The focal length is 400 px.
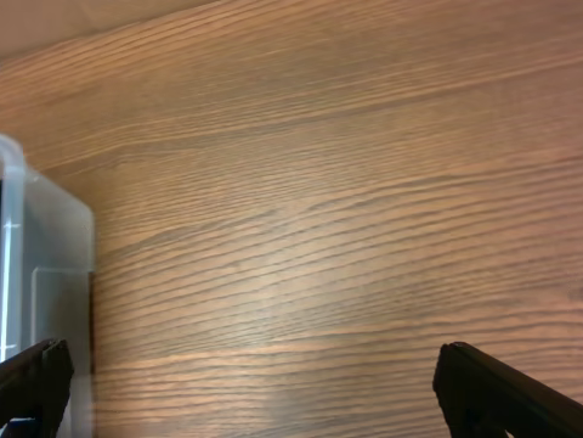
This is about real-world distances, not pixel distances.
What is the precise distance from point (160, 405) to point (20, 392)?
0.322m

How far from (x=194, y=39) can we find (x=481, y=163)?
32.7cm

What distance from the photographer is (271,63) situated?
42.2 centimetres

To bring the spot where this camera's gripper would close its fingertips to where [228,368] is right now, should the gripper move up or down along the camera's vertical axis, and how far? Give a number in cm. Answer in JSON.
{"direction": "down", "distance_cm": 10.2}

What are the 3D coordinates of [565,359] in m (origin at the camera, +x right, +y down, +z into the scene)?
(0.225, 0.116, 0.347)

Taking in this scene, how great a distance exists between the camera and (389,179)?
0.388 metres

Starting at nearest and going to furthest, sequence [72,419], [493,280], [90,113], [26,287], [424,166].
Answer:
[26,287] < [72,419] < [493,280] < [424,166] < [90,113]

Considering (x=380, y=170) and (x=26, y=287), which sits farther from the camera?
(x=380, y=170)

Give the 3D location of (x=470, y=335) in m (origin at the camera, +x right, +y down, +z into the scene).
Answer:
(0.153, 0.100, 0.354)

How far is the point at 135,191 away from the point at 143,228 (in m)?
0.041

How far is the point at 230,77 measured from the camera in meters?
0.422

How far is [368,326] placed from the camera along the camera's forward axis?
1.181 feet

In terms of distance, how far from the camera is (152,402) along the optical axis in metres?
0.354

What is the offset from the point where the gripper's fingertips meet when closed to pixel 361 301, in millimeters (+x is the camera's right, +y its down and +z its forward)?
(72, 40, 270)

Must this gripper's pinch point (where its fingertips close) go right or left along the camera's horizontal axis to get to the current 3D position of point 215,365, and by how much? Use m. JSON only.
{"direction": "left", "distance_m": 0.061}

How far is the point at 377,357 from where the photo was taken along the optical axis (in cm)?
35.4

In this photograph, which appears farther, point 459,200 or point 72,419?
point 459,200

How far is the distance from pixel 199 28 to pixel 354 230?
0.285m

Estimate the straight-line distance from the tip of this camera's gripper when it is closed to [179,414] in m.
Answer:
0.308

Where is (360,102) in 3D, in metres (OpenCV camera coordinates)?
(0.069, -0.118, 0.407)

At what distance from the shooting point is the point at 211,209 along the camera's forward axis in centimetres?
39.1

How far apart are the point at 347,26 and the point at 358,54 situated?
0.036 metres

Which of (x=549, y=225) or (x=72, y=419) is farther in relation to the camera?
(x=549, y=225)

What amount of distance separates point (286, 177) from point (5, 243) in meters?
0.245

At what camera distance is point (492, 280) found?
1.193ft

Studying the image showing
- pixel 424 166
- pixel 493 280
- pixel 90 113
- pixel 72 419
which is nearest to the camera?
pixel 72 419

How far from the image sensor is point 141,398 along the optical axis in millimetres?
355
